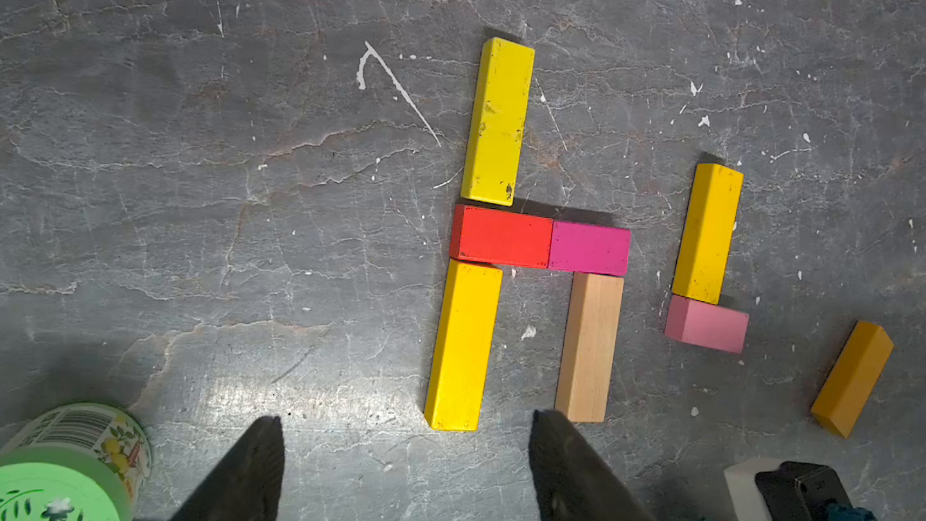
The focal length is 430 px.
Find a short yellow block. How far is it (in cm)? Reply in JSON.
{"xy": [720, 182], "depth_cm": 30.2}
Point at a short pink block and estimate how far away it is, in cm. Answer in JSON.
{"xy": [702, 324], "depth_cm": 30.0}
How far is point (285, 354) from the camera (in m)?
0.233
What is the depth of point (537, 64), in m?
0.273
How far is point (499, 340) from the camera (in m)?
0.270
